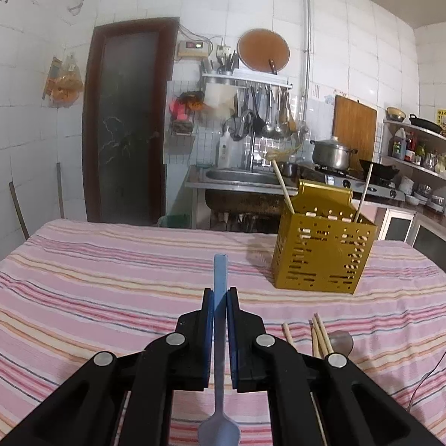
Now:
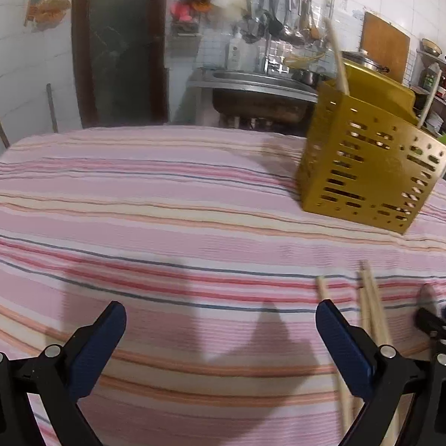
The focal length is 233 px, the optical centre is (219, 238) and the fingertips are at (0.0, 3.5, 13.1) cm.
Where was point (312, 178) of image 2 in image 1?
[280, 266]
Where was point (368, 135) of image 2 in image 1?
[312, 235]
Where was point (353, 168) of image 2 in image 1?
[305, 256]
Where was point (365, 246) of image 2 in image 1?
[319, 304]
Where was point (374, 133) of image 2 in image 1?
[315, 233]
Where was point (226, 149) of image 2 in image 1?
[223, 249]
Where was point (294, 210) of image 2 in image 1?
[269, 288]
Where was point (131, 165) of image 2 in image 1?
[160, 259]
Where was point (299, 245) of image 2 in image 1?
[272, 308]
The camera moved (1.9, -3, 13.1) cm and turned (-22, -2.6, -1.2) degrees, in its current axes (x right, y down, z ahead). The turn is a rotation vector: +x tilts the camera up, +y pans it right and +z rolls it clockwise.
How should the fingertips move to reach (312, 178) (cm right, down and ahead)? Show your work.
In image 1: (280, 266)
Lens distortion: too large to triangulate
Depth by eye: about 20.9 cm
Right of the camera: about 9.1 cm
Down from the camera: about -5.9 cm
From the fingertips = (right, down, depth) - fingertips = (9.1, -5.9, 20.9) - (0.0, 3.5, 13.1) = (9.1, -9.4, 7.8) cm
Between the fingers? no
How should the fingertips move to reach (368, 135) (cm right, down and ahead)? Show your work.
In image 1: (312, 235)
Lens distortion: too large to triangulate
Depth by eye: about 15.9 cm
Right of the camera: about 13.2 cm
Down from the camera: about -9.1 cm
From the fingertips = (right, down, depth) - fingertips = (13.2, -9.1, 15.9) - (0.0, 3.5, 13.1) = (13.2, -12.6, 2.8) cm
Between the fingers? no
